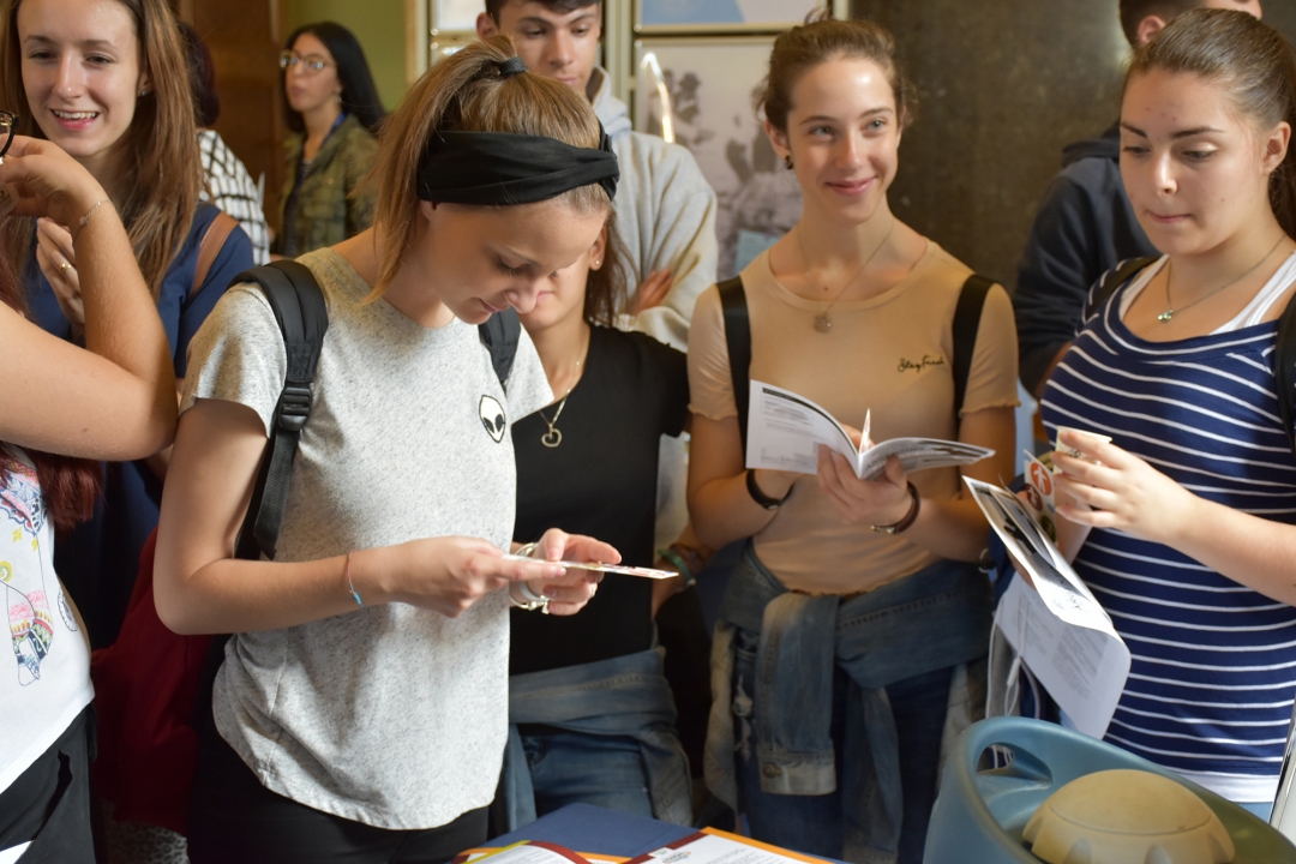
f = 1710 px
what is distance of the black headband to the camera
a) 17.4 ft
b) 9.5 ft
c) 5.2 ft
-> c)
distance camera the gold necklace with pendant @ (827, 312)
a) 6.9 ft
b) 37.4 ft
c) 21.2 ft
d) 12.1 ft
-> a)
Estimate how far the black headband @ (509, 168) lies from the open booklet @ (1056, 617) in the physical scene.
a) 2.5 ft
b) 1.2 ft
-> a)
From this vantage point, how far off is the person wearing glasses @ (327, 137)?
a) 10.9 ft
b) 6.7 ft
c) 2.6 ft
d) 4.1 ft
-> a)
